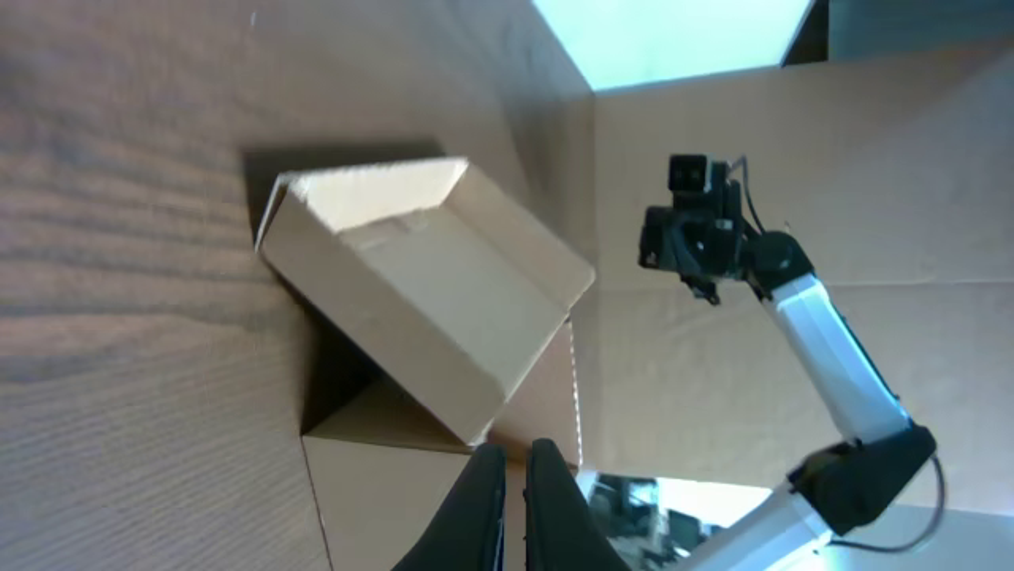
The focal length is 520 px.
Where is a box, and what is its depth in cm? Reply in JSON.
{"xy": [434, 270], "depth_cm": 33.7}
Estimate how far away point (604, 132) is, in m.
1.09
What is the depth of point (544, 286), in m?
0.41
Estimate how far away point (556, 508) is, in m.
0.07
